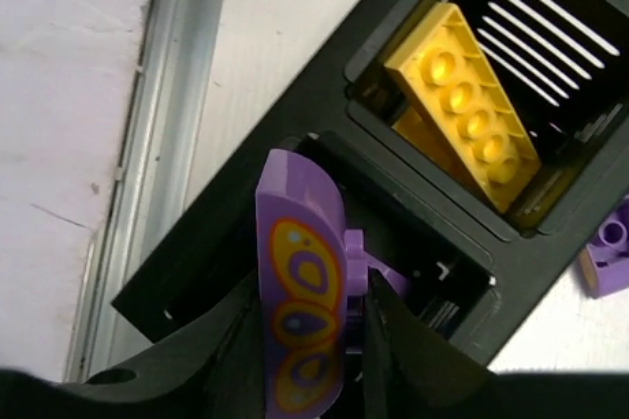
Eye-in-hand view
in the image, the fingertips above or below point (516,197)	below
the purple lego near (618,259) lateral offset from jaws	right 147mm
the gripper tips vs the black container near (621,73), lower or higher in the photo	lower
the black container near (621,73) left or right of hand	right
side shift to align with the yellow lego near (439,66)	right 42mm
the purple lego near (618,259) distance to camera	271mm
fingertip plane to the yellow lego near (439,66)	89mm
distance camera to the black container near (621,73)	190mm
